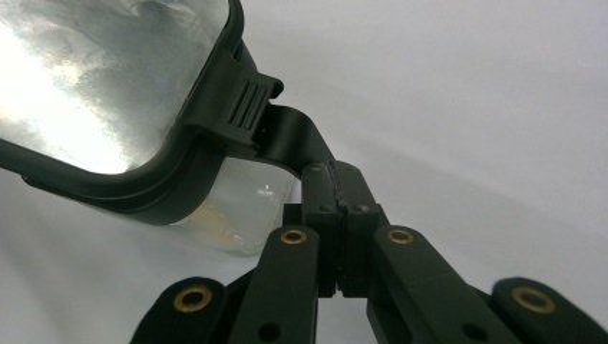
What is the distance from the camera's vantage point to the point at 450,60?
0.561 feet

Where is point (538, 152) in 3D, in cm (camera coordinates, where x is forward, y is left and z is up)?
(13.8, -10.6, 0.9)

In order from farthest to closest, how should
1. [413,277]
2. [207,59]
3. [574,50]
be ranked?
[574,50] → [207,59] → [413,277]

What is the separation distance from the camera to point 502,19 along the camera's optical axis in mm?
172

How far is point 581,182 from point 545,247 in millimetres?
32

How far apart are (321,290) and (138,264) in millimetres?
141

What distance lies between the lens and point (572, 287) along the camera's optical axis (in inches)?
4.56

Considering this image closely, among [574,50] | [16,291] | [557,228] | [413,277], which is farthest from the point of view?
[16,291]

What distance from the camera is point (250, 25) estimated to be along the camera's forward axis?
0.767 ft

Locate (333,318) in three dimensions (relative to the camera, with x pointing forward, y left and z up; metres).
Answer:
(0.135, -0.013, -0.063)

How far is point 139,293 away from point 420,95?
187 millimetres

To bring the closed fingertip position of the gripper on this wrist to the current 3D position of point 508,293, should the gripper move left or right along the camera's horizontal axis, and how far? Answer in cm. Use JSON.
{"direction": "right", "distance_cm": 2.8}

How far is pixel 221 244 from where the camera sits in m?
0.166

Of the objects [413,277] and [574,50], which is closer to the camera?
[413,277]

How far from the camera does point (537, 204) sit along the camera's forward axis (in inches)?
5.13

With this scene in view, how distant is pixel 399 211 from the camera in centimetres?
14.6

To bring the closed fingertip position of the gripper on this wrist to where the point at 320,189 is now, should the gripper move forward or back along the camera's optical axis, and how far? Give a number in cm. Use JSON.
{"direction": "back", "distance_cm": 2.5}

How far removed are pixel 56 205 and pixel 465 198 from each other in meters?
0.257

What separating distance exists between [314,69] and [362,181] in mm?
125

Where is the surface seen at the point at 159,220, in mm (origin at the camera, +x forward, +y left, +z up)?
(101, 46, -15)

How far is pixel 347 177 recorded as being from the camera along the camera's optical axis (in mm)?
95

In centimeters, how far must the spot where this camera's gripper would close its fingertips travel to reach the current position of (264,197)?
6.5

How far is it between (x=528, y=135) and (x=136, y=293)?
0.214 meters

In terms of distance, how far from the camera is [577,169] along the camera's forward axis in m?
0.131

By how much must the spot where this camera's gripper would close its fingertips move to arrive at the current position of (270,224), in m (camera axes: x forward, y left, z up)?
(0.050, 0.026, -0.019)

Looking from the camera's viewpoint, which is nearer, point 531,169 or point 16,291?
point 531,169

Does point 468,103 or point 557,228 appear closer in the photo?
point 557,228
